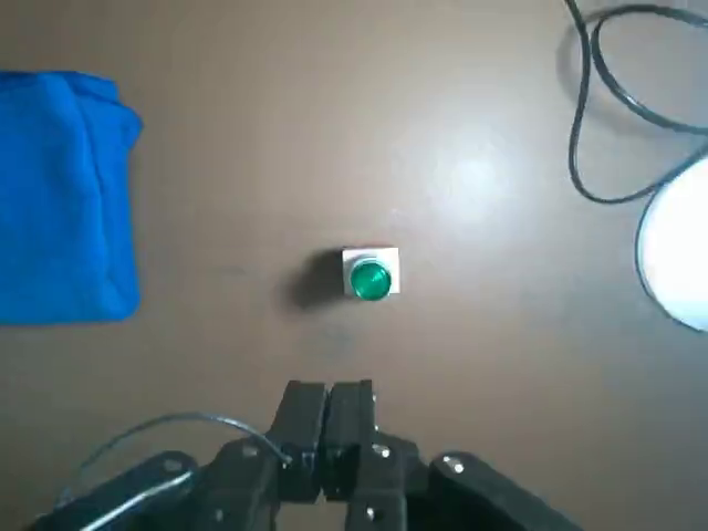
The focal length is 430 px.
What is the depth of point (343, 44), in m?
0.299
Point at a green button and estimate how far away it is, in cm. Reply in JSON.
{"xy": [370, 278], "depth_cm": 25.0}
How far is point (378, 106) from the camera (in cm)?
30.6
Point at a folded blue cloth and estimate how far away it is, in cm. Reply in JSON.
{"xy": [60, 200], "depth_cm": 29.4}
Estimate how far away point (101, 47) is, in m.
0.303
